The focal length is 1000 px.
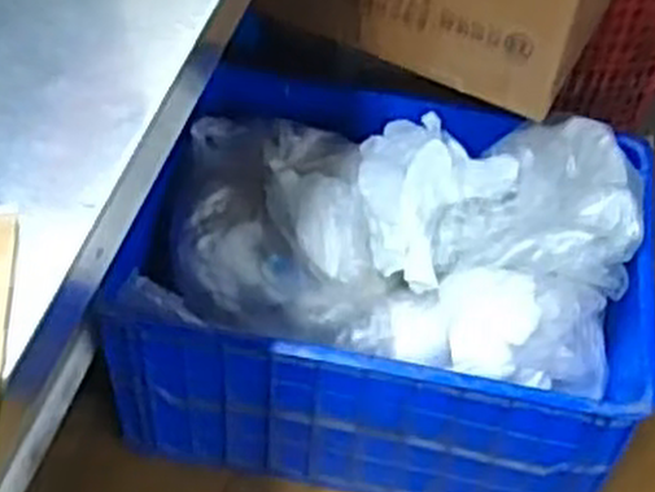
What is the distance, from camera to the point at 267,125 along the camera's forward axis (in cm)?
128.7

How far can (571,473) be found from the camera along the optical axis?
3.949ft

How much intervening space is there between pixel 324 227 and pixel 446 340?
19.2 centimetres

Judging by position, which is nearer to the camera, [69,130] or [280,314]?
[69,130]

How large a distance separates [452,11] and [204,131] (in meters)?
0.35

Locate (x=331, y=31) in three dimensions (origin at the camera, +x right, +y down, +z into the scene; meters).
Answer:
(0.005, -0.262, 1.214)

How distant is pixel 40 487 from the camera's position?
1323mm

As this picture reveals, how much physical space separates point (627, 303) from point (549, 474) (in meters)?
0.23

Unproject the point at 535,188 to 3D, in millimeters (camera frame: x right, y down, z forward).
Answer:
(255, -70, 1207)

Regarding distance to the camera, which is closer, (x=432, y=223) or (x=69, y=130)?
(x=69, y=130)

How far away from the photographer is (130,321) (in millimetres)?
1103

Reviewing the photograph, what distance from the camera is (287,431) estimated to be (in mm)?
1241

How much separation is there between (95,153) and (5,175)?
0.163 ft

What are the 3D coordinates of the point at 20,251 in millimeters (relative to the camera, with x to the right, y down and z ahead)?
(-158, 2, 527)

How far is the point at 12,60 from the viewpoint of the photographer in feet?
2.05

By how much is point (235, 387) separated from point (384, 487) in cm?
25.3

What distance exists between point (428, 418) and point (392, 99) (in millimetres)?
449

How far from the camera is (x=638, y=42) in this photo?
1.59 meters

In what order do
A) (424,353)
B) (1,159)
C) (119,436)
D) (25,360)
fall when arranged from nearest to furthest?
1. (25,360)
2. (1,159)
3. (424,353)
4. (119,436)

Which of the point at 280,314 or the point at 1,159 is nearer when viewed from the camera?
the point at 1,159

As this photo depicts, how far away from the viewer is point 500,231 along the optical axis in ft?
3.81

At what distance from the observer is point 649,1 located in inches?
60.01

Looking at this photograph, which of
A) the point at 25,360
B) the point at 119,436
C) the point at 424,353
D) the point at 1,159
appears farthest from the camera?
the point at 119,436
